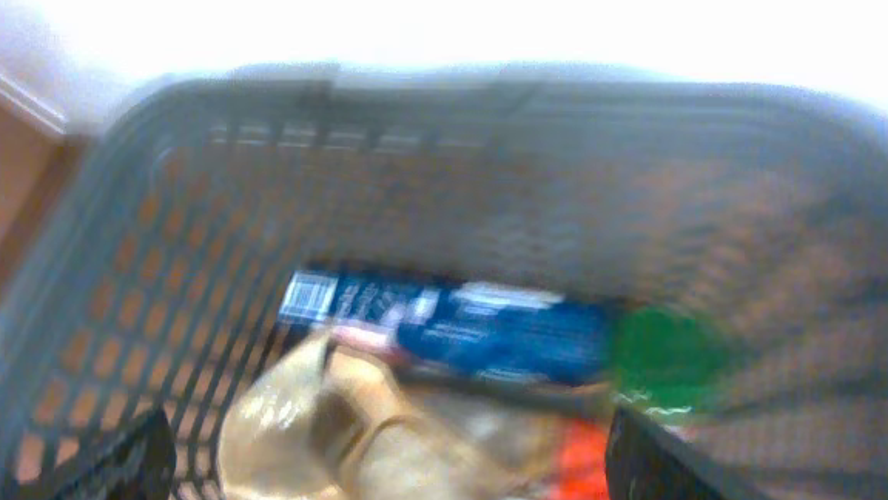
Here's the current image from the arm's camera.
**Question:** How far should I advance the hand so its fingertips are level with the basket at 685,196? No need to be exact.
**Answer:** Close to 0.16 meters.

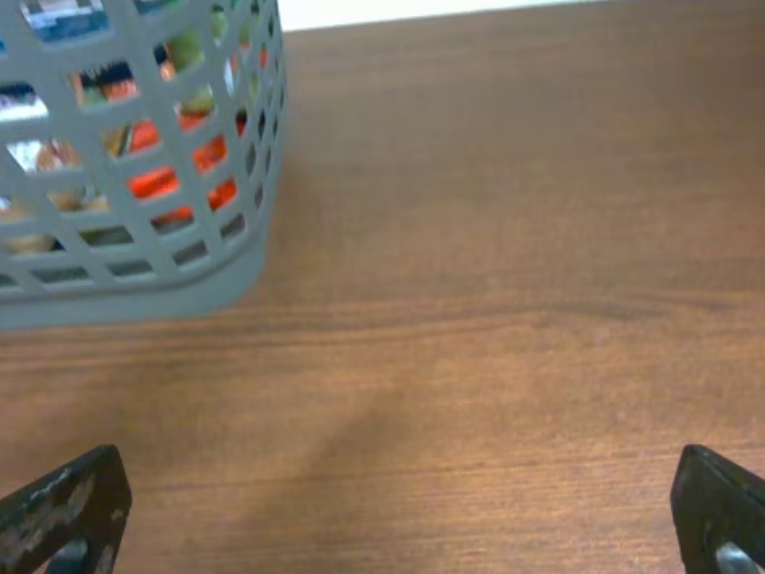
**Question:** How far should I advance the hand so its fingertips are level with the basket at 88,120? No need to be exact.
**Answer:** Close to 0.12 meters.

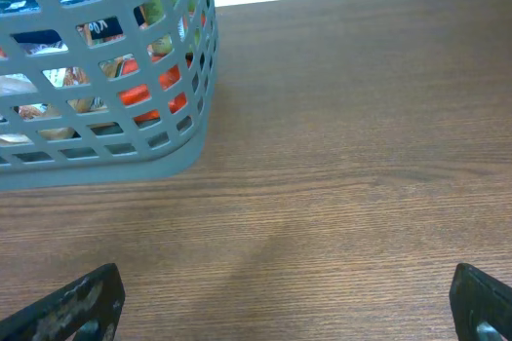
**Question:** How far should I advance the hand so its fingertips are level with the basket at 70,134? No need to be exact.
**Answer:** Close to 0.16 meters.

